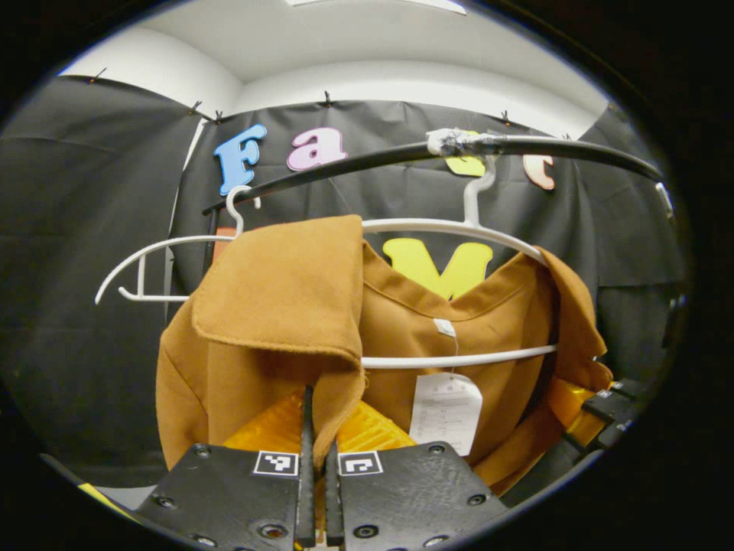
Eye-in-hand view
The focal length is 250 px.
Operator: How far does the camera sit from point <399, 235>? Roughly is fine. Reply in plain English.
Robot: The estimated depth of point <399, 235> from the camera is 26 inches.
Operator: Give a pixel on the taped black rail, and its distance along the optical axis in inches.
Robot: <368, 161>, 7 inches
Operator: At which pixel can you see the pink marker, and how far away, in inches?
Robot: I can't see the pink marker here.
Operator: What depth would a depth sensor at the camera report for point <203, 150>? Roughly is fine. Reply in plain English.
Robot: In camera coordinates, point <203, 150> has a depth of 29 inches.
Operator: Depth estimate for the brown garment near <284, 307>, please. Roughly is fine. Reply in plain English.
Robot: The distance between the lens and the brown garment near <284, 307> is 3 inches.
